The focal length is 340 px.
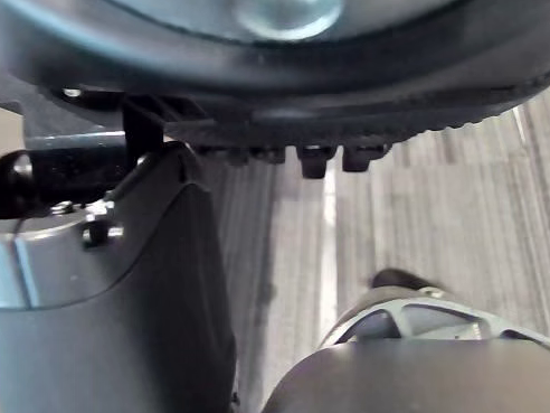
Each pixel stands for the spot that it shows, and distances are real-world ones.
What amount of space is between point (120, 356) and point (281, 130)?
4.6 centimetres

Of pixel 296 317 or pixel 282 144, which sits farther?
pixel 296 317

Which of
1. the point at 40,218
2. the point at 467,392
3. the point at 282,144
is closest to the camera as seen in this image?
the point at 40,218

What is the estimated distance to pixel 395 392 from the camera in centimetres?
11.9

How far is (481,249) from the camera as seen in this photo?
57.3 cm

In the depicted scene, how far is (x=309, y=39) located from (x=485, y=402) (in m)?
0.126

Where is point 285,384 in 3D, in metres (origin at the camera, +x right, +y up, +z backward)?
(0.003, -0.060, -0.118)

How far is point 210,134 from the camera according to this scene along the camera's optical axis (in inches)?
2.53

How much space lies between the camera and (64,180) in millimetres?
52

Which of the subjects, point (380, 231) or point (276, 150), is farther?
point (380, 231)

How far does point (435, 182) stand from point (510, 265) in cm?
16.9

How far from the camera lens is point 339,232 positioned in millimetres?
606

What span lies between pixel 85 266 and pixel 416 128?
0.193 ft

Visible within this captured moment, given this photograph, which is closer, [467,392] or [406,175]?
[467,392]

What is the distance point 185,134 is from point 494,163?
0.690m

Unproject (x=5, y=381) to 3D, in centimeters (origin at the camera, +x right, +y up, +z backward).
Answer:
(-3.8, -2.5, -4.7)

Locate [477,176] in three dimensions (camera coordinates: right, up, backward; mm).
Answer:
(355, 54, -614)

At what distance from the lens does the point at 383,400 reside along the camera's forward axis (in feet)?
0.378

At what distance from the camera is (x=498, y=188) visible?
1.975ft

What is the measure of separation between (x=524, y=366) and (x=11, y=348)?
0.163m

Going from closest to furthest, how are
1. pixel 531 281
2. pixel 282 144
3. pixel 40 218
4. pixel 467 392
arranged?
pixel 40 218, pixel 282 144, pixel 467 392, pixel 531 281

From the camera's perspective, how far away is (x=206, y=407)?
0.230 ft

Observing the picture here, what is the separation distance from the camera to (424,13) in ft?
0.136
